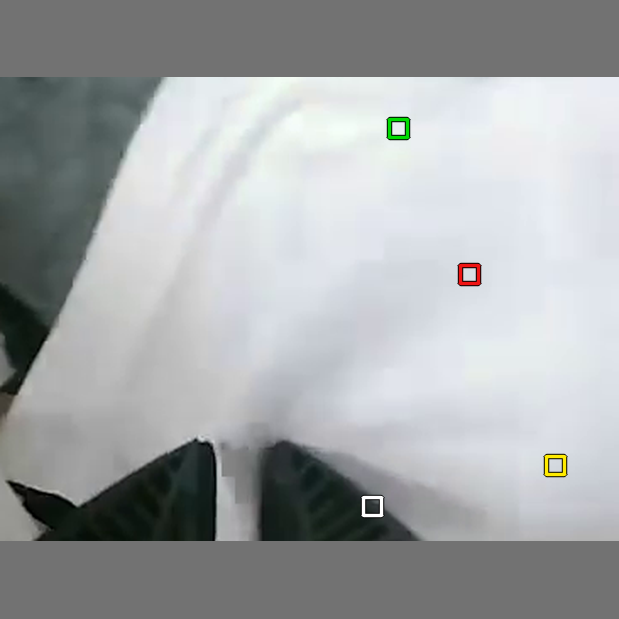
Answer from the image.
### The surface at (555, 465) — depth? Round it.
It's 12 cm away.

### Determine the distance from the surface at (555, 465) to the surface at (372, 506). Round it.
My estimate is 3 cm.

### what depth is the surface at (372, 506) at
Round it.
Approximately 12 cm.

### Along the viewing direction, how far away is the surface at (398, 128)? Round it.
11 cm.

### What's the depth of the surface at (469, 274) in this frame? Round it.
12 cm.

